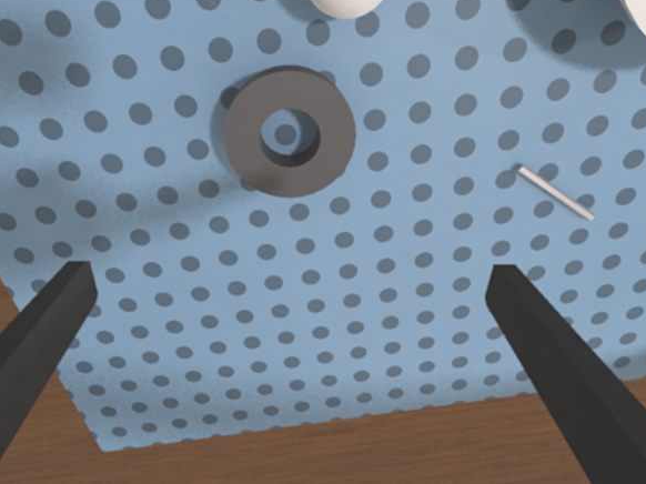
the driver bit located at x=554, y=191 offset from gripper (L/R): Right: 16 cm.
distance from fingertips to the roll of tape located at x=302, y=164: 11 cm.
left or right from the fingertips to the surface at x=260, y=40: Left.
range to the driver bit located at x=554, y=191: 24 cm.
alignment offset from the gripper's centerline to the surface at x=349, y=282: Right: 4 cm and down: 11 cm.
